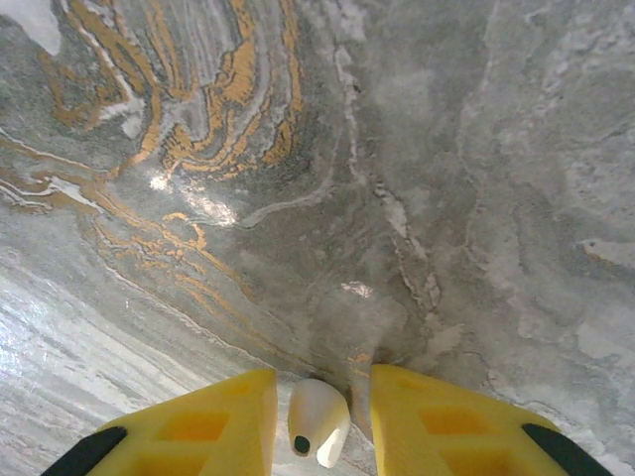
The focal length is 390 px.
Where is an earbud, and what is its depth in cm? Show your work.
Pixel: (317, 421)
Edge pixels: (303, 456), (330, 386)
Apparent span = √((330 - 303)² + (456 - 386)²) = 75 px
Actual span ≈ 1.6 cm
Distance from the camera = focal length · actual span / apparent span = 390 · 1.6 / 75 = 8.3 cm
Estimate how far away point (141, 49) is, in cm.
6.4
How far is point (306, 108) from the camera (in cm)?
6.5
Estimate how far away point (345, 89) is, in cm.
6.3
